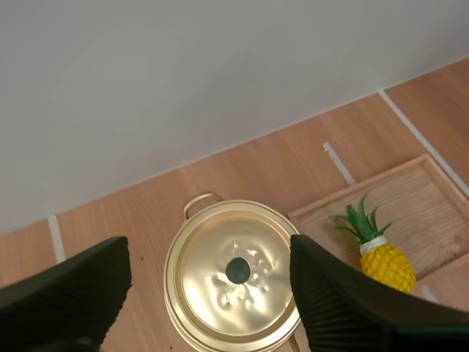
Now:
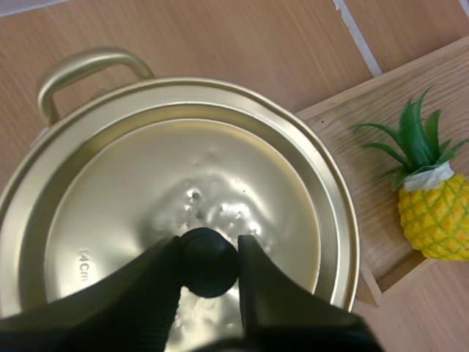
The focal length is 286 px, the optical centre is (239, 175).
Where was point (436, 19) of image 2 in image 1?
[397, 148]
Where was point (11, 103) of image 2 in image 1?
[165, 208]
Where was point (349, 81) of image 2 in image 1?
[333, 190]
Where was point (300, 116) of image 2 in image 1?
[296, 212]
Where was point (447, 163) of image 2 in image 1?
[379, 237]
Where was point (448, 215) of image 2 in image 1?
[378, 267]
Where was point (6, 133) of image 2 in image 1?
[162, 220]
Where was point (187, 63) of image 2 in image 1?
[240, 186]
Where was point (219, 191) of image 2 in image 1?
[244, 244]
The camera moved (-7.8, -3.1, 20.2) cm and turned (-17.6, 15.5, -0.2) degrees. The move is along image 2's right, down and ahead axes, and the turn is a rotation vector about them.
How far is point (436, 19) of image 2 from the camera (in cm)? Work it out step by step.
Same point in image 1: (397, 148)
Lens distortion: small
With the camera's turn undone = (397, 148) rotated by (17.6, -15.5, 0.2) degrees = (315, 62)
Disparity in x = 315 - 436 = -121 px
Pixels from centre = 315 - 239 = 76 px
Depth = (focal length * move right - pixels from centre * move ahead) / disparity = (286 * (-7.8) - 76 * 20.2) / (-121) = (-2230.8 - 1535.2) / (-121) = -3766 / (-121) = 31.1 cm
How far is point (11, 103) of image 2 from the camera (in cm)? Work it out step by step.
Same point in image 1: (165, 208)
Lens distortion: small
With the camera's turn undone = (165, 208) rotated by (17.6, -15.5, 0.2) degrees = (72, 117)
Disparity in x = 72 - 11 = 61 px
Pixels from centre = 72 - 239 = -167 px
Depth = (focal length * move right - pixels from centre * move ahead) / disparity = (286 * (-7.8) - (-167) * 20.2) / 61 = (-2230.8 - (-3373.4)) / 61 = 1142.6 / 61 = 18.7 cm
